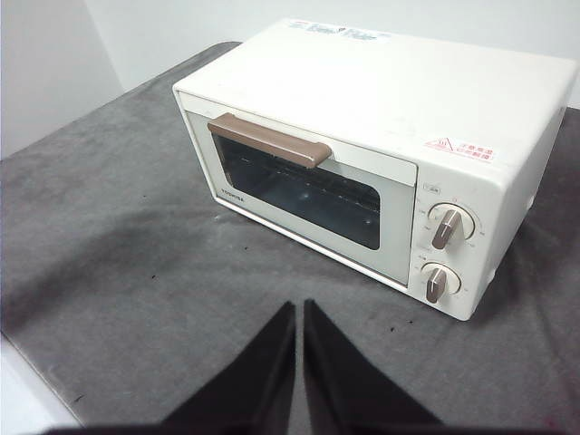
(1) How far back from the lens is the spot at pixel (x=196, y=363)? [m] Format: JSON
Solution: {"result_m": 0.433}
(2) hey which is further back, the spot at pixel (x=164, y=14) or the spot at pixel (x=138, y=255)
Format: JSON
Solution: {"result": "spot at pixel (x=164, y=14)"}
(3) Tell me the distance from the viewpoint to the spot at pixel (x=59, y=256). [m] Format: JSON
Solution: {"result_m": 0.575}
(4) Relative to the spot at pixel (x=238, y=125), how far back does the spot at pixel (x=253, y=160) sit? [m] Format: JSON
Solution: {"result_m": 0.107}
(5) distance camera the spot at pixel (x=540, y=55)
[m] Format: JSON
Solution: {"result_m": 0.395}
